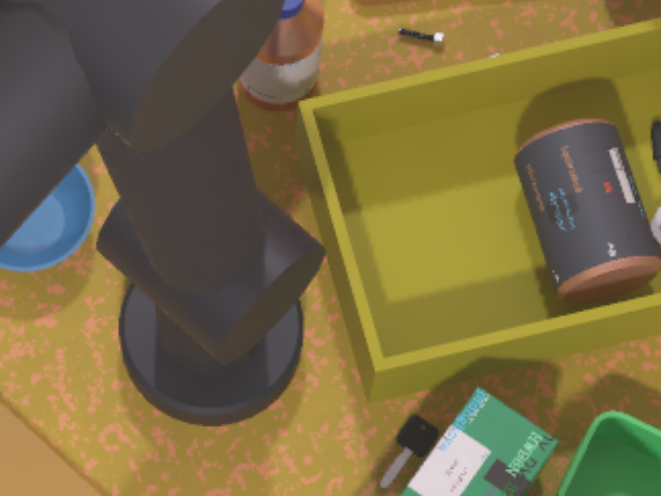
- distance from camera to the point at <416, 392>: 1.47 meters
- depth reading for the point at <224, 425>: 1.45 meters
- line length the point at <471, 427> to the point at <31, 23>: 0.59 meters
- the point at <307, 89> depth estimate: 1.53 meters
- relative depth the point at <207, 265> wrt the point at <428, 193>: -0.32 meters
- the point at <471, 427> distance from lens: 1.37 meters
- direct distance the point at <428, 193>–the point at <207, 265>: 0.35 meters
